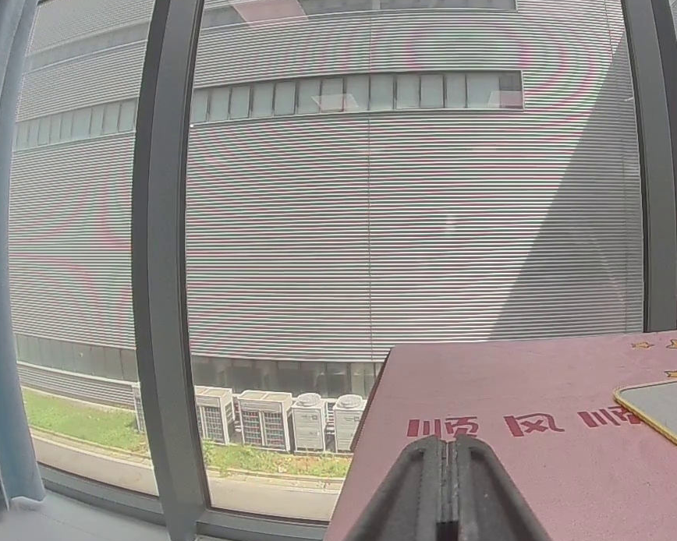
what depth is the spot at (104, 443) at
Approximately 1.400 meters.

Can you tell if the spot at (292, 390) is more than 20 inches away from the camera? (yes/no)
Yes.

